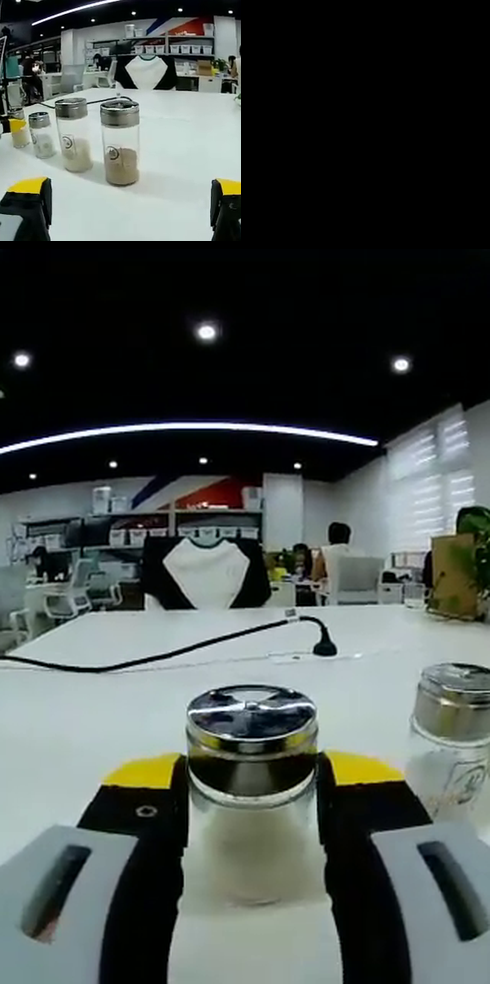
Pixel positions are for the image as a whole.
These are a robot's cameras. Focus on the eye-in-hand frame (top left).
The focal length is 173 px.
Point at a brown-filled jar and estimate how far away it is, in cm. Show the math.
Pixel: (120, 141)
Opposite edges: (102, 142), (138, 140)
Size in the image = √((138 − 102)² + (142 − 140)²) = 36 px
Physical size ≈ 4.9 cm
Depth = focal length × physical size / size in the image = 173 × 4.9 / 36 = 23.5 cm
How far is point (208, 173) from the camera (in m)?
0.253
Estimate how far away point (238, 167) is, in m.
0.256
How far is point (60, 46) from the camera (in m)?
5.529
